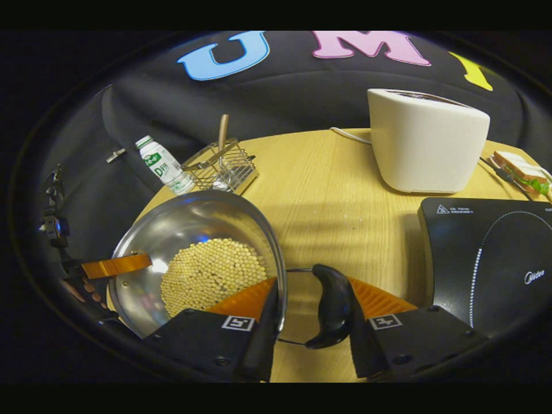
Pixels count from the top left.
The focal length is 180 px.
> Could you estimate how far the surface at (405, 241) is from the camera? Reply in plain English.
The camera is separated from the surface at (405, 241) by 0.147 m.
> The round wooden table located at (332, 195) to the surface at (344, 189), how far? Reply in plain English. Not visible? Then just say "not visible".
The direct distance between the round wooden table located at (332, 195) and the surface at (344, 189) works out to 0.023 m.
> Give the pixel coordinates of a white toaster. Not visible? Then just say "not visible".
(426, 141)
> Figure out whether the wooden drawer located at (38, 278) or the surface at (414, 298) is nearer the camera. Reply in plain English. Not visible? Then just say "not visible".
not visible
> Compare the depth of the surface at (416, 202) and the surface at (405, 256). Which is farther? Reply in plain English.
Between the surface at (416, 202) and the surface at (405, 256), the object deeper in the scene is the surface at (416, 202).
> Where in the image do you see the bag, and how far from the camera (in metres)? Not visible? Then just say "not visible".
not visible
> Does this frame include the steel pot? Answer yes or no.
yes
